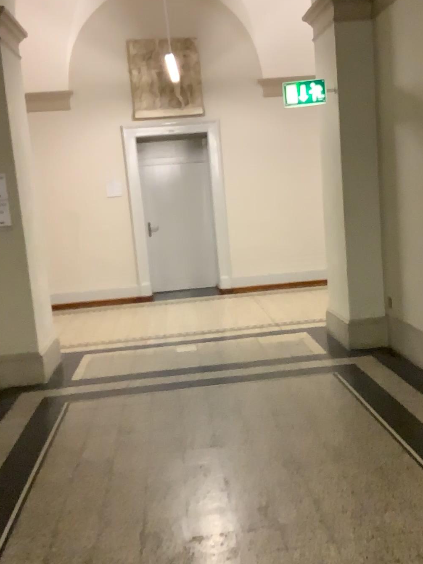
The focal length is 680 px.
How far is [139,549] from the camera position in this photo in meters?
2.85

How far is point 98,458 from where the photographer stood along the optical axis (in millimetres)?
3867

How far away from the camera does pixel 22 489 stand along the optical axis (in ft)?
11.7

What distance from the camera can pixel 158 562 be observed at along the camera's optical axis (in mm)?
2738

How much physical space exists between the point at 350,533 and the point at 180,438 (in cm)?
147

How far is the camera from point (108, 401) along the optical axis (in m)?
4.88

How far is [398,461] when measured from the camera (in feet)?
11.3

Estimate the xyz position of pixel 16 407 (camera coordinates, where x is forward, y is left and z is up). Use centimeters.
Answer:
(488, 138, -89)

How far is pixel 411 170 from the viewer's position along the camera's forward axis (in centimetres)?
485

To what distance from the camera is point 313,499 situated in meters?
3.14

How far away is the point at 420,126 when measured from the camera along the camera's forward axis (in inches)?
184

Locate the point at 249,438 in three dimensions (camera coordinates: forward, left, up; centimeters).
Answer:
(396, -23, -92)

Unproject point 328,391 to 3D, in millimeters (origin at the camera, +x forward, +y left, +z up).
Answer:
(4679, -817, -765)
